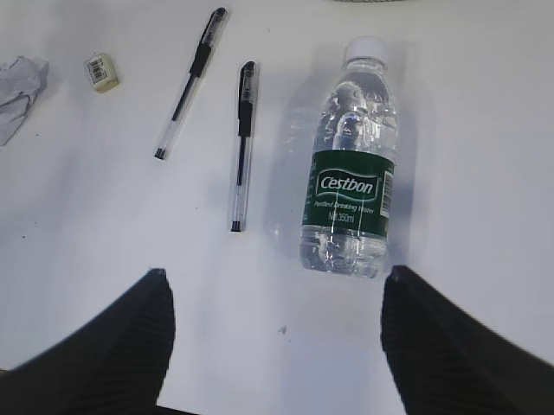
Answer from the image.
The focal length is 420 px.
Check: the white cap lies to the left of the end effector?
No.

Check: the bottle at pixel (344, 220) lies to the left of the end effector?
No.

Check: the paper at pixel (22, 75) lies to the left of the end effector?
Yes.

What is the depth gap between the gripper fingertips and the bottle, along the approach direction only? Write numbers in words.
One hundred forty-three millimetres.

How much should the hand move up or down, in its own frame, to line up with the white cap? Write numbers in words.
Up forty-one millimetres.

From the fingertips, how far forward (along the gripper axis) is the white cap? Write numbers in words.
Two hundred twenty-nine millimetres.

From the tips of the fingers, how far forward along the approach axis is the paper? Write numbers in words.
Three hundred fifty-four millimetres.

